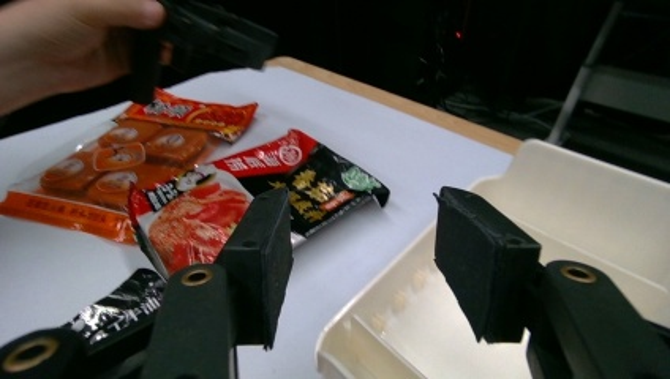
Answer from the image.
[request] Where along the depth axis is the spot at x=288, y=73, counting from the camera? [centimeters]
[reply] 60.8 cm
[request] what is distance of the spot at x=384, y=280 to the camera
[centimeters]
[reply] 22.1 cm
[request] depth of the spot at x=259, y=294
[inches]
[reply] 2.8 in
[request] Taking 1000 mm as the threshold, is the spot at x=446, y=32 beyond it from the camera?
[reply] yep
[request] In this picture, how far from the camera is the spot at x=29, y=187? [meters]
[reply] 0.352 m
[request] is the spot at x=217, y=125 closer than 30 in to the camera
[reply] yep
